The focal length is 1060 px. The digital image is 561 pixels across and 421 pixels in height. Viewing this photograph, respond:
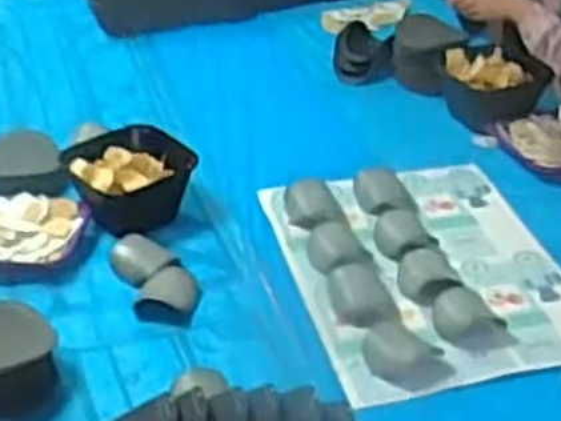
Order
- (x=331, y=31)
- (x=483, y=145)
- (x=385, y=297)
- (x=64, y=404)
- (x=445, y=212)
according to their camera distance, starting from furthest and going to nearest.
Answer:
(x=331, y=31) > (x=483, y=145) > (x=445, y=212) > (x=385, y=297) > (x=64, y=404)

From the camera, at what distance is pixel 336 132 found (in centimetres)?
209.0

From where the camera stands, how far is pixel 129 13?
8.149 feet

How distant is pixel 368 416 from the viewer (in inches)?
56.06

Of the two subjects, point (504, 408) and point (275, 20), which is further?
point (275, 20)

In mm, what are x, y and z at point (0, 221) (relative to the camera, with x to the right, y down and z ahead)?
(-452, 18, 1722)

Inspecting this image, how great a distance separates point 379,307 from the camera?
154.6 cm

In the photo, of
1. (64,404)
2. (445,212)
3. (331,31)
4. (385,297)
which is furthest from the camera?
(331,31)

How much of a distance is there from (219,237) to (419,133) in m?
0.537

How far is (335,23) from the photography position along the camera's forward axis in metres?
2.600

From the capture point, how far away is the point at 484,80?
2099 mm

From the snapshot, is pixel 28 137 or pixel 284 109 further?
pixel 284 109

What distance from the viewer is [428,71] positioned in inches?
86.19

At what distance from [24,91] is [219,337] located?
0.969m

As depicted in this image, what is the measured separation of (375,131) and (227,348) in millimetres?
733

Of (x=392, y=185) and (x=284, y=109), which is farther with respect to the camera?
(x=284, y=109)

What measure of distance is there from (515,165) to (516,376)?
59.8 cm

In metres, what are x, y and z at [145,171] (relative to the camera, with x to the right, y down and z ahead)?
(-0.220, -0.064, 1.743)

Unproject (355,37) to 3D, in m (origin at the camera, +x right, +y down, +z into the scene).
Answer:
(0.163, -0.377, 2.331)

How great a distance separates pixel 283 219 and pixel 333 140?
0.318 m

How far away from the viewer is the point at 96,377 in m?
1.434

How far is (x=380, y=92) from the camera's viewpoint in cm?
220.9

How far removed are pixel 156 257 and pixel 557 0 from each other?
4.667ft
